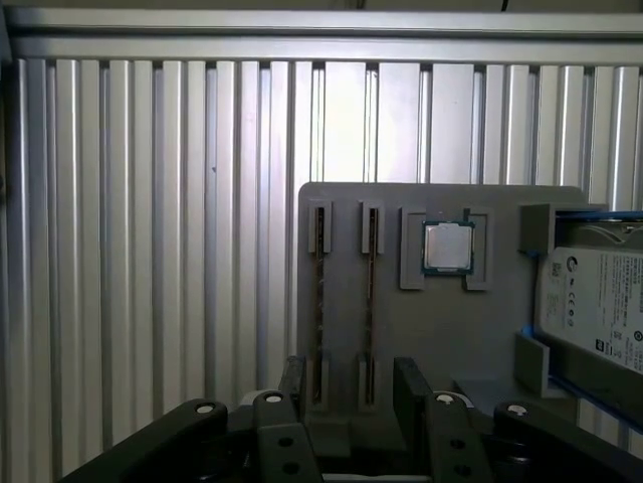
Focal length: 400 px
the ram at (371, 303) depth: 28.5cm
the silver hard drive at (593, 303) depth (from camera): 22.3cm
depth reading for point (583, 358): 23.1cm
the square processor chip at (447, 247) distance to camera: 27.4cm
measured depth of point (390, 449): 29.4cm
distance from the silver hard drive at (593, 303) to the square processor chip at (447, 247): 9.0cm
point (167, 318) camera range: 29.7cm
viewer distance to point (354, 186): 28.5cm
